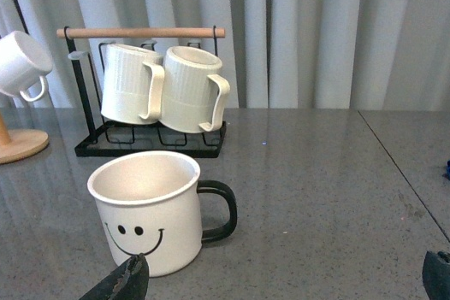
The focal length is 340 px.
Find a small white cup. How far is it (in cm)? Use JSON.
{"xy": [133, 71], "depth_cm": 45.4}
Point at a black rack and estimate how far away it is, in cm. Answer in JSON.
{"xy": [115, 139], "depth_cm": 58.6}
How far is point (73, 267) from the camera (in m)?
0.320
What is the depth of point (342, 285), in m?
0.299
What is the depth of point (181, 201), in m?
0.282
